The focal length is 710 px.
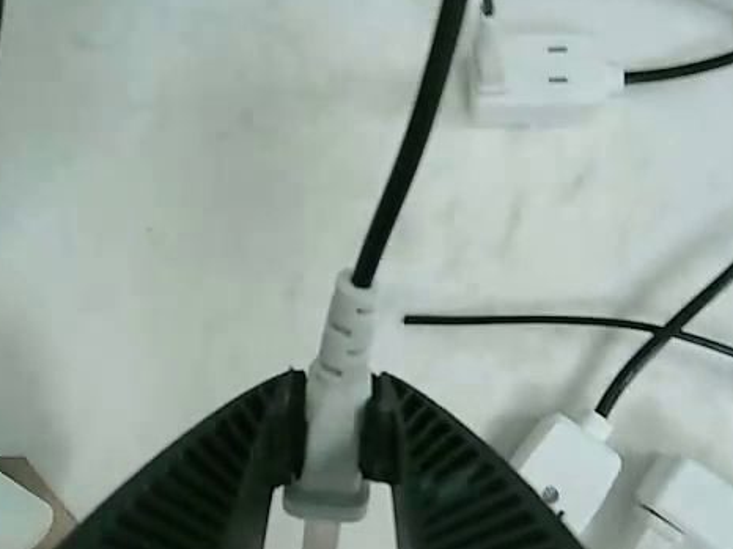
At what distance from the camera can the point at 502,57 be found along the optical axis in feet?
0.95

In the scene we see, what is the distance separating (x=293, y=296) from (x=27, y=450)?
0.12 m

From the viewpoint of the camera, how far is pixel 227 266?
0.965 ft

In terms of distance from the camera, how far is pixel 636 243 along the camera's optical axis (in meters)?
0.28

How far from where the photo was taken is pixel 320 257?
29.1cm

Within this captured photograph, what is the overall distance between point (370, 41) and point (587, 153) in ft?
0.34

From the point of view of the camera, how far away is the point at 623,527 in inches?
10.06

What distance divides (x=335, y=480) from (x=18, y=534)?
0.484 ft

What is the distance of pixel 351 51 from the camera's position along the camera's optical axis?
313 millimetres

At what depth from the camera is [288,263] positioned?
29.2 centimetres

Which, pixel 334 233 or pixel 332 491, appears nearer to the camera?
pixel 332 491

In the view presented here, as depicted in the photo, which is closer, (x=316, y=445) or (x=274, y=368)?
(x=316, y=445)

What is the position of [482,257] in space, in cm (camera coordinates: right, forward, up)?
(4.6, 28.4, 0.7)

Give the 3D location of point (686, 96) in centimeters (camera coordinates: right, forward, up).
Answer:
(12.7, 29.1, 7.0)

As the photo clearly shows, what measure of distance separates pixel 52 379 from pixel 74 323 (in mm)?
25

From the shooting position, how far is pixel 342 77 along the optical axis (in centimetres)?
31.0

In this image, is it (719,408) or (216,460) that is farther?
(719,408)
